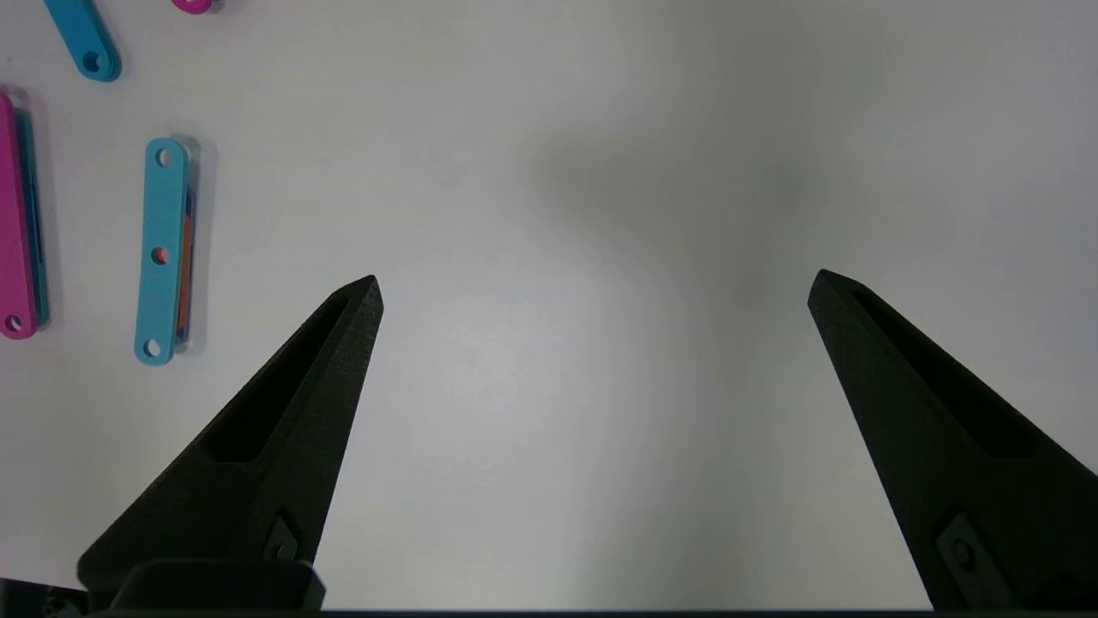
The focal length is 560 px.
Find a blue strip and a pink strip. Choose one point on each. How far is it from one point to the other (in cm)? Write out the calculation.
Blue strip: pixel (165, 170), depth ≈ 28.0 cm
Pink strip: pixel (17, 280), depth ≈ 29.5 cm
Offset in the image plane ≈ 10.5 cm
Depth offset = 29.5 - 28.0 = 1.5 cm
Straight-line distance = sqrt(offset in the image plane^2 + depth offset^2) = sqrt(10.5^2 + 1.5^2) = 10.6 cm
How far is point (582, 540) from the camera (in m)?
0.31
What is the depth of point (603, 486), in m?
0.31
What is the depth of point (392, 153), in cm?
28.5
